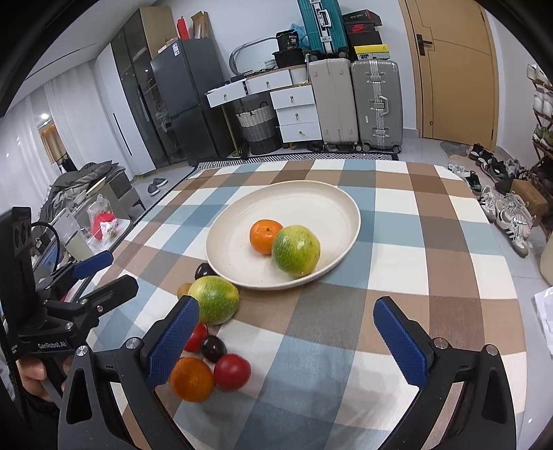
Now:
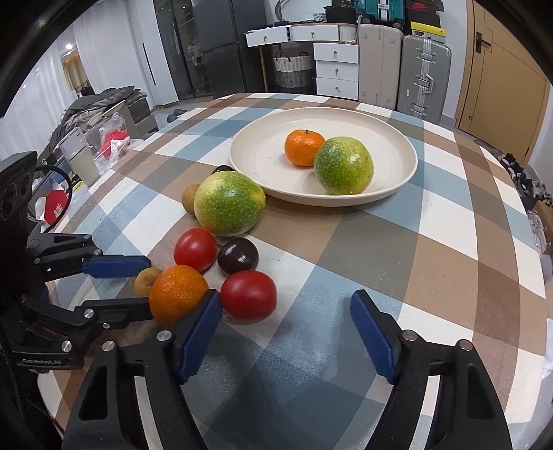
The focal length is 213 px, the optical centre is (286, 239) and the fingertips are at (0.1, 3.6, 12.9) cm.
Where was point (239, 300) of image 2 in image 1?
[225, 377]
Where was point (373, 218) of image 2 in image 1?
[327, 286]
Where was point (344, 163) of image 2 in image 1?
[292, 252]
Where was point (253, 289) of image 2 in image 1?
[233, 367]
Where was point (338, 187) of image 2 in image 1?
[292, 271]
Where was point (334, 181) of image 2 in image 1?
[287, 267]
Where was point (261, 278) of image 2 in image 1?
[236, 359]
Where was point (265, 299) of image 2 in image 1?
[242, 373]
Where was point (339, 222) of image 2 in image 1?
[299, 296]
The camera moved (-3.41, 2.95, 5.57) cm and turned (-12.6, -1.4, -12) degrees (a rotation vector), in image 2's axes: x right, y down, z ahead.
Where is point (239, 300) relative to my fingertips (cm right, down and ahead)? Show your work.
In image 1: (225, 377)
Lens distortion: too large to triangulate
Depth by eye ≈ 11.4 cm
Right of the camera ≈ -2.7 cm
Down from the camera ≈ 3.4 cm
From the fingertips = (right, down, depth) - fingertips = (-2.7, 3.4, 11.4) - (0.1, 3.6, 12.9) = (-2.8, -0.2, -1.5) cm
Between the fingers? maybe
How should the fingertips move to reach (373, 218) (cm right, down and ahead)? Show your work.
In image 1: (327, 286)
Lens distortion: too large to triangulate
Depth by eye ≈ 18.1 cm
Right of the camera ≈ 7.8 cm
Down from the camera ≈ -1.9 cm
From the fingertips = (right, down, depth) - fingertips = (7.8, -1.9, 18.1) - (0.1, 3.6, 12.9) = (7.7, -5.5, 5.2) cm
Between the fingers? no
